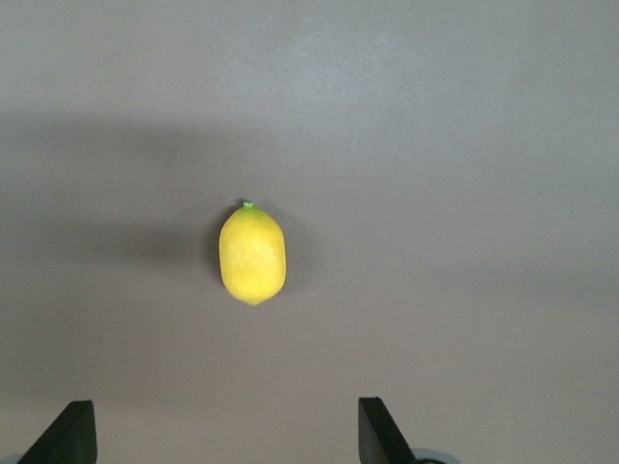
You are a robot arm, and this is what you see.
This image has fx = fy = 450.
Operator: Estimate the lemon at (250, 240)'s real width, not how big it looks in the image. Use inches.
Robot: 2.2 inches.
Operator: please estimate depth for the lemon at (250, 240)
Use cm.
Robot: 37.8 centimeters.
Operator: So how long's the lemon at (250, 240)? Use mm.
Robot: 90 millimeters.
